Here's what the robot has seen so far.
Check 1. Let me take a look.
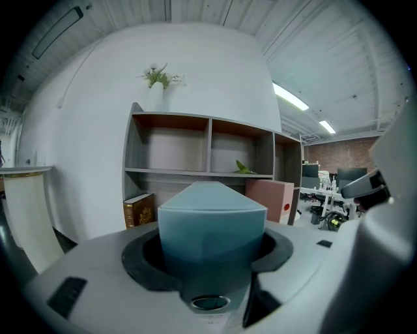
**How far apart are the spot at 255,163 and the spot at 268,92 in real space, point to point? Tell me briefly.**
approx 23.1in

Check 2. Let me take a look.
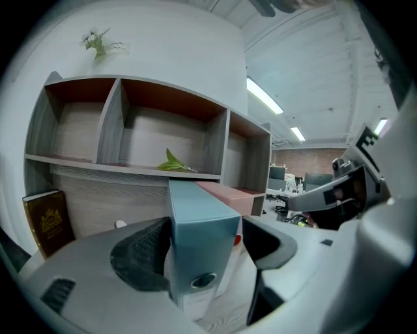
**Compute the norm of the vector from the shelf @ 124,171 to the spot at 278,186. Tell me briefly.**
Looks like 96.1in.

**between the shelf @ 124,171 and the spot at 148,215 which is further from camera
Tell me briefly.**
The spot at 148,215 is more distant.

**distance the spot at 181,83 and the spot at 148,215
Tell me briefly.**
~21.0in

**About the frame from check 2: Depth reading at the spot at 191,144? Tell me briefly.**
It's 14.2in away.

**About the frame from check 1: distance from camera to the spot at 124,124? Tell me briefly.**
The camera is 15.7in from the spot at 124,124.

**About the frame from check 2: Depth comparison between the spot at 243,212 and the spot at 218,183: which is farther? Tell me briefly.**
The spot at 218,183 is the more distant one.

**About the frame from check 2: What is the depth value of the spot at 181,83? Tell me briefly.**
Looks like 12.8in.

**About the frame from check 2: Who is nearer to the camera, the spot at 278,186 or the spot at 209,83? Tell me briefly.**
Going with the spot at 209,83.

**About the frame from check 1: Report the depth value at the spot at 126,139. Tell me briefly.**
Around 11.2in.

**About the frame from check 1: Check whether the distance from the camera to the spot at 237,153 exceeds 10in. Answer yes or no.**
yes

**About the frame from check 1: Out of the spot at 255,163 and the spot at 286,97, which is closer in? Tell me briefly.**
The spot at 255,163 sits closer.

